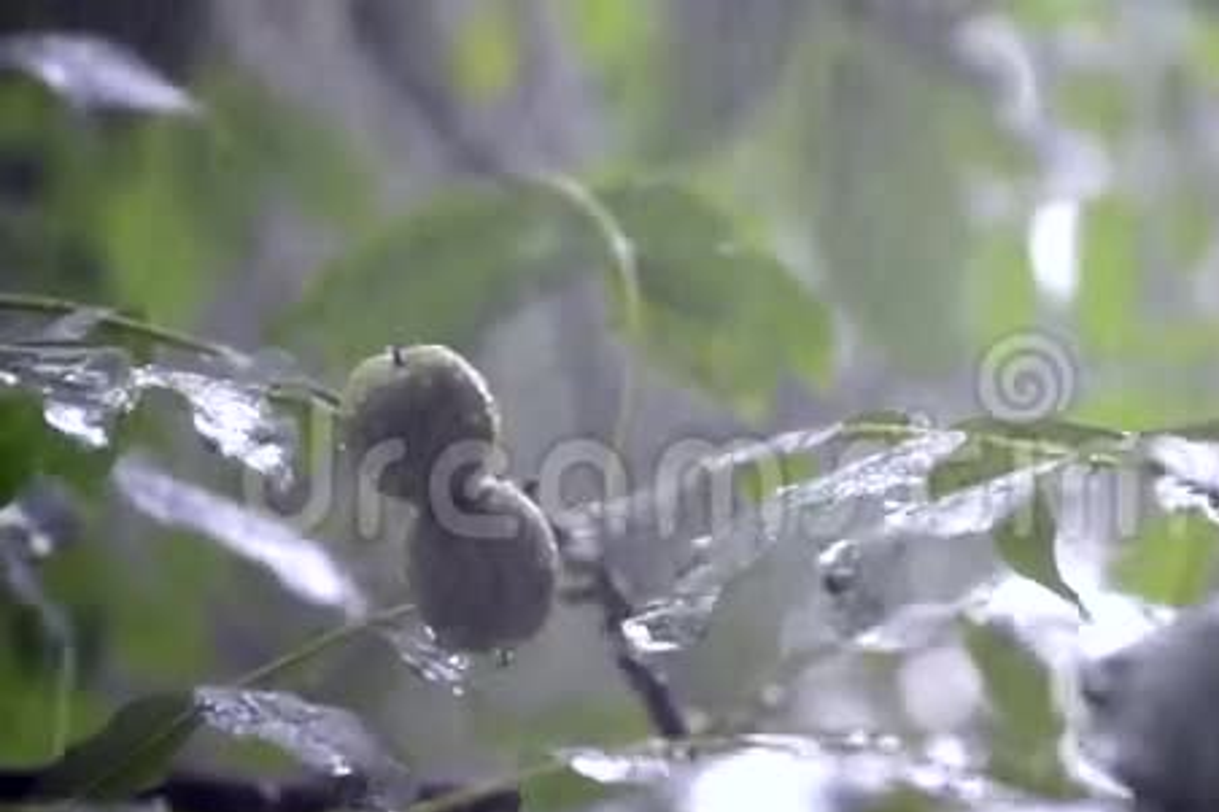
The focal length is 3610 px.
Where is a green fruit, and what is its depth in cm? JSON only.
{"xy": [484, 567], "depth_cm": 90.5}
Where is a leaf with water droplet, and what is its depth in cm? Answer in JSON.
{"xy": [767, 532], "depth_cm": 84.9}
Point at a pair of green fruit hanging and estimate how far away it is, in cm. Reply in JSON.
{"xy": [451, 497], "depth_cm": 92.5}
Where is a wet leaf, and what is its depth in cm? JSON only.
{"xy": [227, 716], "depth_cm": 87.7}
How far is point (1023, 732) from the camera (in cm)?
91.5
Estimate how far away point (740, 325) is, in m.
1.16
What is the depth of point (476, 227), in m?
1.25
